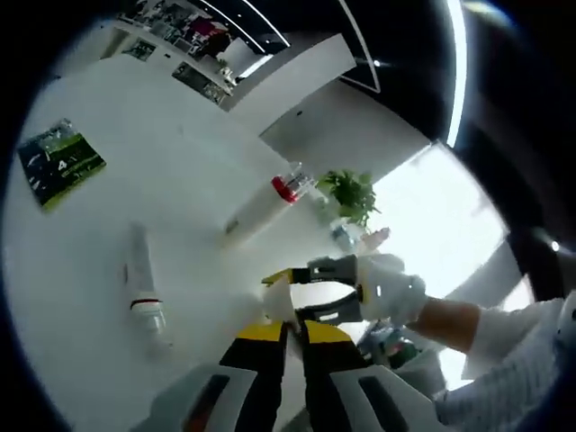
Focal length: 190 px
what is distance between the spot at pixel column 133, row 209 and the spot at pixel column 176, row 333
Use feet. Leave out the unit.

0.5

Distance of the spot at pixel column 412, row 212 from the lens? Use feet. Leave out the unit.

6.7

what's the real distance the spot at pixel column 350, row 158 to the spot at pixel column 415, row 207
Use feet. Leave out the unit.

3.7

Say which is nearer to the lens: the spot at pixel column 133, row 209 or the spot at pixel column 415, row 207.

spot at pixel column 133, row 209

